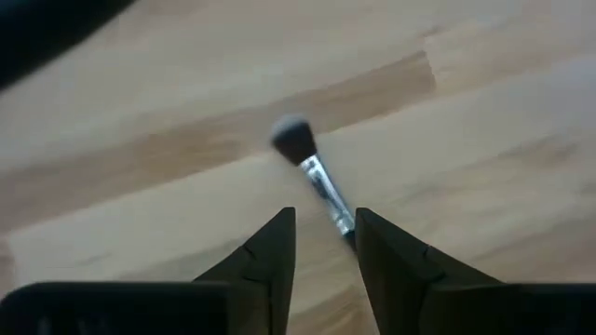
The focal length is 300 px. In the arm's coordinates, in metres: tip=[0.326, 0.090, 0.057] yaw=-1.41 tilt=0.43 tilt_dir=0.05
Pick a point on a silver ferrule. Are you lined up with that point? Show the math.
Silver ferrule: pixel (313, 167)
Spot straight below the gripper: (312, 211)
Error right in the picture: about 0.001 m
Error up in the picture: about 0.025 m
Picture right, in the arm's axes = (cos(yaw), sin(yaw)) = (cos(-1.41), sin(-1.41)) = (0.160, -0.987)
Picture up, in the arm's axes = (-sin(yaw), cos(yaw)) = (0.987, 0.160)
Move = error right * picture right + error up * picture up = 0.001 * (0.160, -0.987) + 0.025 * (0.987, 0.160) = (0.025, 0.003) m
Goal = tip + move = (0.326, 0.090) + (0.025, 0.003) = (0.351, 0.093) m
Distance to move = sqrt(0.025^2 + 0.003^2) = 0.025 m
Lined up (within 0.02 m)? 0.025 >= 0.02, so no
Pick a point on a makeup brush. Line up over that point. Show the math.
Makeup brush: pixel (292, 138)
Spot straight below the gripper: (312, 211)
Error right in the picture: about -0.011 m
Error up in the picture: about 0.042 m
Picture right, in the arm's axes = (cos(yaw), sin(yaw)) = (cos(-1.41), sin(-1.41)) = (0.160, -0.987)
Picture up, in the arm's axes = (-sin(yaw), cos(yaw)) = (0.987, 0.160)
Move = error right * picture right + error up * picture up = -0.011 * (0.160, -0.987) + 0.042 * (0.987, 0.160) = (0.040, 0.018) m
Goal = tip + move = (0.326, 0.090) + (0.040, 0.018) = (0.366, 0.108) m
Distance to move = sqrt(0.040^2 + 0.018^2) = 0.044 m
Lined up before the move (within 0.02 m)? 0.044 >= 0.02, so no
